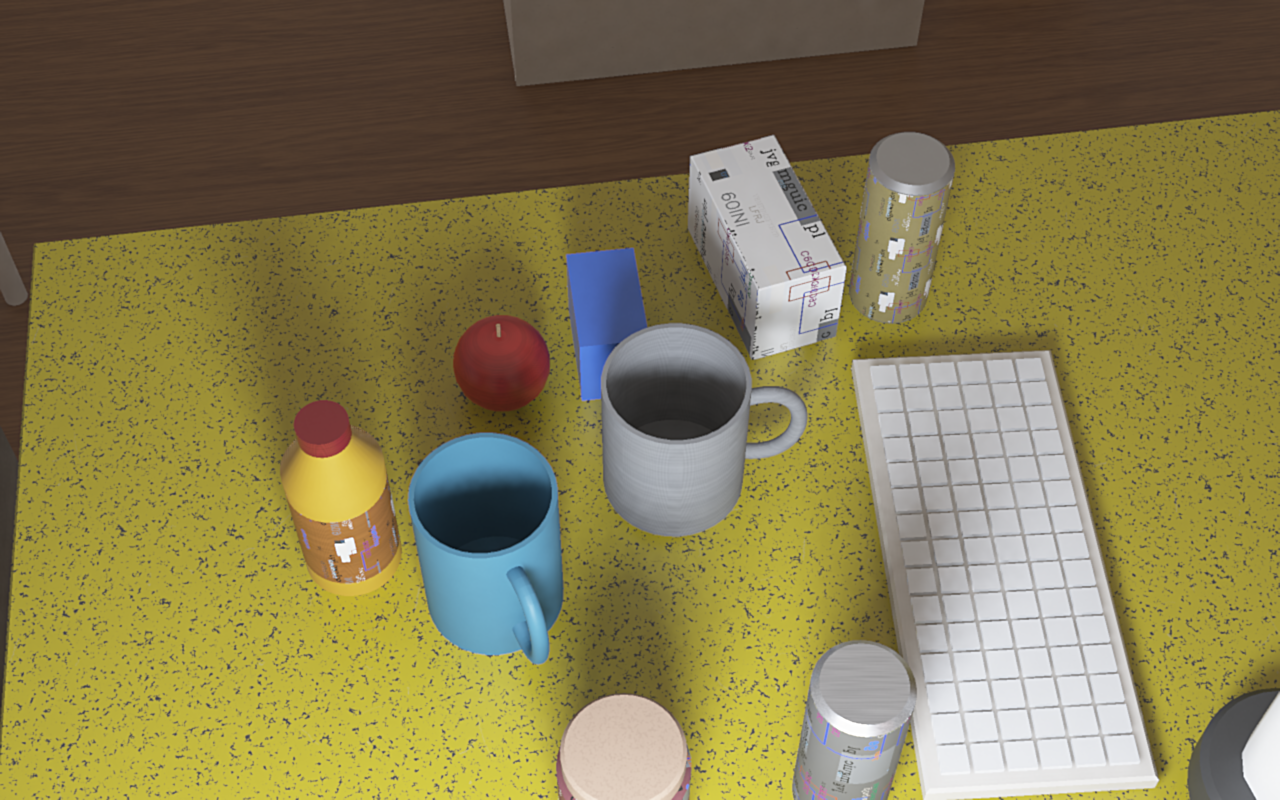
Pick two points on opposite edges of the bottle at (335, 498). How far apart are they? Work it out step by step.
Actual size ~ 5.7 cm
Edge pixels: (290, 511), (388, 484)
Size in the image = sqrt((388 - 290)**2 + (511 - 484)**2) = 102 px
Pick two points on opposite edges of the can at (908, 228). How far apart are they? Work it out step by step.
Actual size ~ 5.1 cm
Edge pixels: (859, 221), (940, 234)
Size in the image = sqrt((940 - 859)**2 + (234 - 221)**2) = 82 px
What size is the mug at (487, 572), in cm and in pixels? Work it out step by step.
Actual size ~ 13.3 cm
Edge pixels: (479, 433), (492, 654)
Size in the image = sqrt((492 - 479)**2 + (654 - 433)**2) = 221 px
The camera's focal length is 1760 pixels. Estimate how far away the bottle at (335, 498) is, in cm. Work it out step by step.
Distance from the camera = focal length * actual size / size in the image = 1760 * 5.7 / 102 = 98.4 cm
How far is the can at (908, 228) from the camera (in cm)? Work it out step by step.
Distance from the camera = focal length * actual size / size in the image = 1760 * 5.1 / 82 = 109.5 cm
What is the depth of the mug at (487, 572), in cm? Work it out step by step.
Distance from the camera = focal length * actual size / size in the image = 1760 * 13.3 / 221 = 105.9 cm
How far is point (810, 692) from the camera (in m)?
0.879
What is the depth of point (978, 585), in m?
1.043
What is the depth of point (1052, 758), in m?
0.978
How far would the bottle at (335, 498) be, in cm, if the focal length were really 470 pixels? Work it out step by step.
Distance from the camera = focal length * actual size / size in the image = 470 * 5.7 / 102 = 26.3 cm
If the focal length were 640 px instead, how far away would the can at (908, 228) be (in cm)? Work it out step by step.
Distance from the camera = focal length * actual size / size in the image = 640 * 5.1 / 82 = 39.8 cm
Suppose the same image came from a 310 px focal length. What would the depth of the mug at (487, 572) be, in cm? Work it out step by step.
Distance from the camera = focal length * actual size / size in the image = 310 * 13.3 / 221 = 18.7 cm
